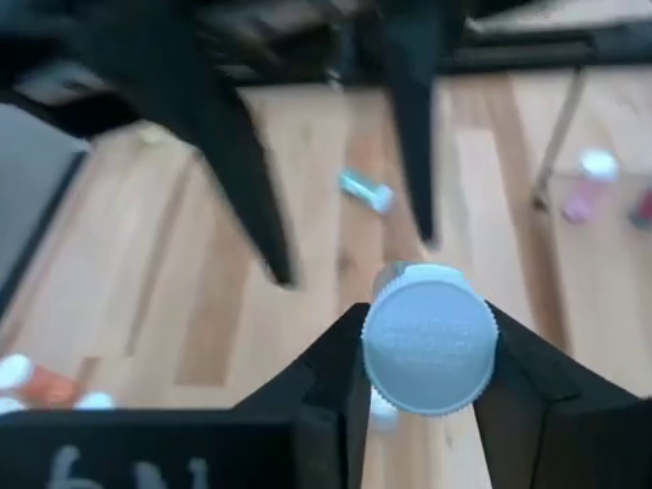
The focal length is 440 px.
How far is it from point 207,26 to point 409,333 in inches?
4.17

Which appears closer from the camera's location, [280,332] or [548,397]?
[548,397]

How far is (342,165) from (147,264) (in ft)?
0.761

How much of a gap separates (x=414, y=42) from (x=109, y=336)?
406mm

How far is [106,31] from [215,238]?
36.9 cm

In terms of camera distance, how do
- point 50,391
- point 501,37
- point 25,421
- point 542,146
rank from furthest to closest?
1. point 501,37
2. point 542,146
3. point 50,391
4. point 25,421

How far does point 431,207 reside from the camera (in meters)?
0.110

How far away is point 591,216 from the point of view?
0.363 meters

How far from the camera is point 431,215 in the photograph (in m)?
0.110

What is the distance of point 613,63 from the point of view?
1.759 feet

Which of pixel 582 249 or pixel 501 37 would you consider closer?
pixel 582 249

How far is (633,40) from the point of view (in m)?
0.531

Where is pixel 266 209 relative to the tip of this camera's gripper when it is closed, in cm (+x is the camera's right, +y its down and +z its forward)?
(-3.7, -2.8, 1.0)

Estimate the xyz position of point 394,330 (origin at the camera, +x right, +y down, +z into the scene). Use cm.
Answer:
(1.3, 1.6, 8.2)

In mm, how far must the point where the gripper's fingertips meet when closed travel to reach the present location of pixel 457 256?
325

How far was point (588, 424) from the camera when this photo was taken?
0.049 metres

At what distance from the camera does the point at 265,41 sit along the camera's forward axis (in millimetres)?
145

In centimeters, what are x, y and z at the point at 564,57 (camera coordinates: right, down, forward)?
(30.9, -24.3, 54.1)

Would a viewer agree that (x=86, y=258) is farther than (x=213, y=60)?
Yes

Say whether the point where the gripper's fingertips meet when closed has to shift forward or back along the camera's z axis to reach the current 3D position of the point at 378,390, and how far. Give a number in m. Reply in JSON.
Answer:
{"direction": "back", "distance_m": 0.025}

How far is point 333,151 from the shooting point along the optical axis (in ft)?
1.712

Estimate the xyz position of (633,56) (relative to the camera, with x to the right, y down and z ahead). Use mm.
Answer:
(396, -243, 526)

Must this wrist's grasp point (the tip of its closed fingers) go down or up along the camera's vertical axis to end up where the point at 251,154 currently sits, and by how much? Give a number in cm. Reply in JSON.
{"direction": "up", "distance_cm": 4.3}

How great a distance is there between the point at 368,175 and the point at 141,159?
0.918 feet

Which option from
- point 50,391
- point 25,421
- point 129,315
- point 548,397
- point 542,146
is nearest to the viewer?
point 25,421

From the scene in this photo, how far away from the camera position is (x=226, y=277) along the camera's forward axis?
44.3 cm

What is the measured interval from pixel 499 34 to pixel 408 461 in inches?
21.50
